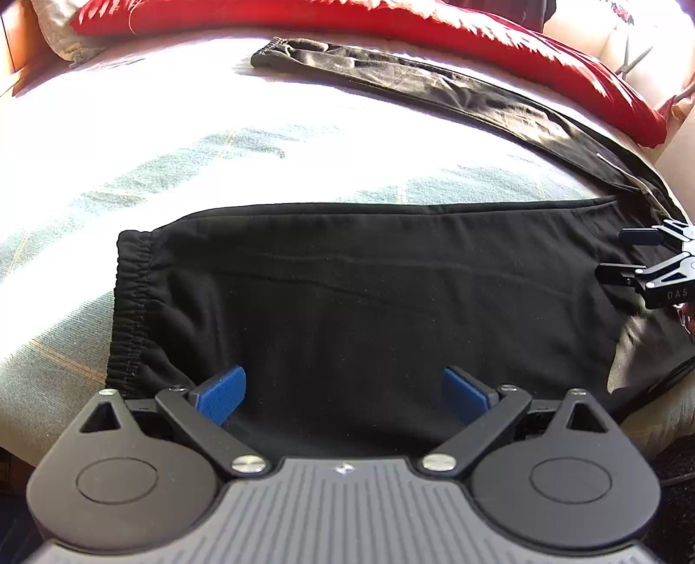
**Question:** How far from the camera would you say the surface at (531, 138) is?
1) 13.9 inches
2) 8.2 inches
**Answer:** 1

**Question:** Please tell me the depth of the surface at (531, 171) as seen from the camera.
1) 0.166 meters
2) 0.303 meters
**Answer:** 2

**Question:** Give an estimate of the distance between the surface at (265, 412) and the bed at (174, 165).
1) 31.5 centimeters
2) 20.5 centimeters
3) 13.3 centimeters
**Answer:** 2

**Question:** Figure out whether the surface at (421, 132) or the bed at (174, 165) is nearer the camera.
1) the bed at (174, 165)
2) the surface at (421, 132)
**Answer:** 1

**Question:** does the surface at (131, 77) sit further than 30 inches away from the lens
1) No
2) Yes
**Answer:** 1

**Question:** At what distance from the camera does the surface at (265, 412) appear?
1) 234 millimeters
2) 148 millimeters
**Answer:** 2

